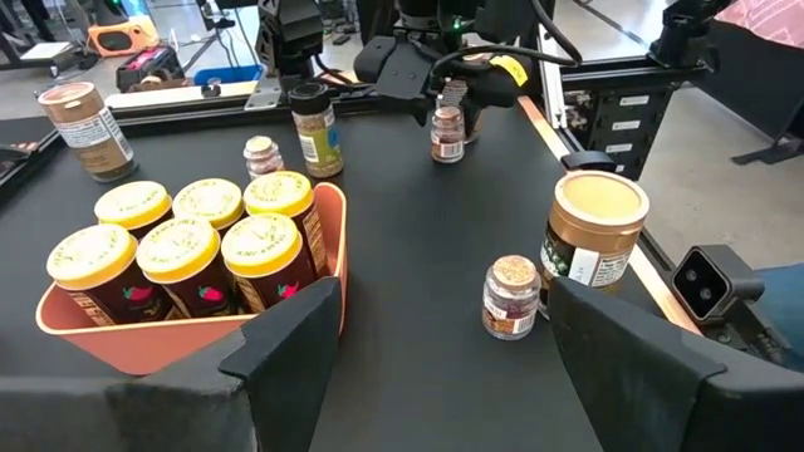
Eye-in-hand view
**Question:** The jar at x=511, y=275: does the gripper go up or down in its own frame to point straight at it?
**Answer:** down

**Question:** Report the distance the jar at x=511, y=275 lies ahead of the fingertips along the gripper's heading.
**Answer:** 16.4 centimetres

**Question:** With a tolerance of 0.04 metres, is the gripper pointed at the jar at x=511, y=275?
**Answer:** nope

